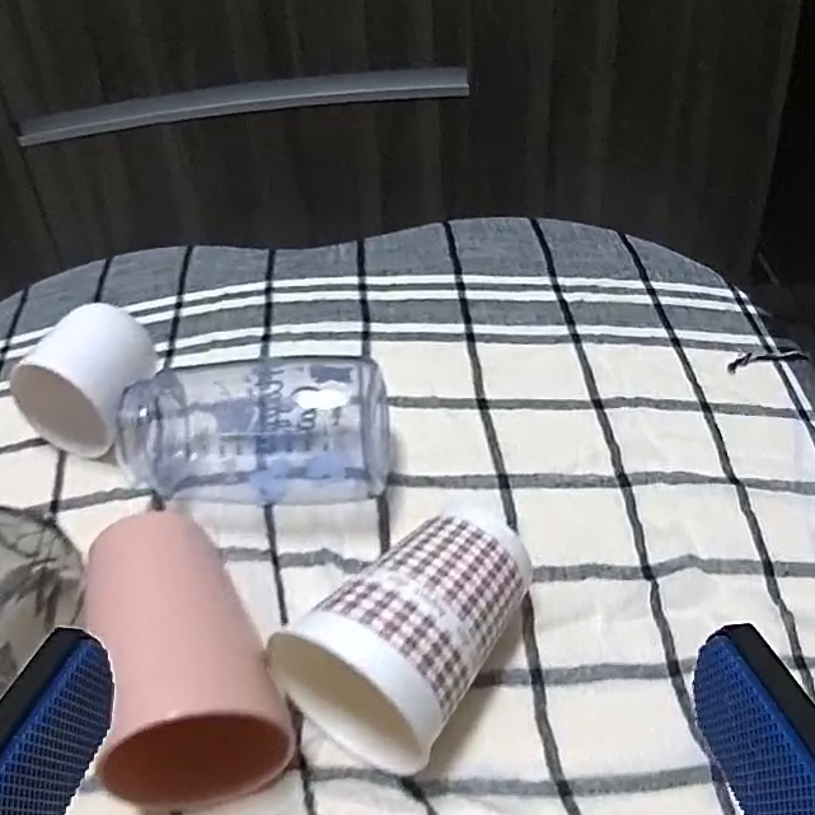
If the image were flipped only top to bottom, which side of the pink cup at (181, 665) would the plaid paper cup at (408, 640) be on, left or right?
right
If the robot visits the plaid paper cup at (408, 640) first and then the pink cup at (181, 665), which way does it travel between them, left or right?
left
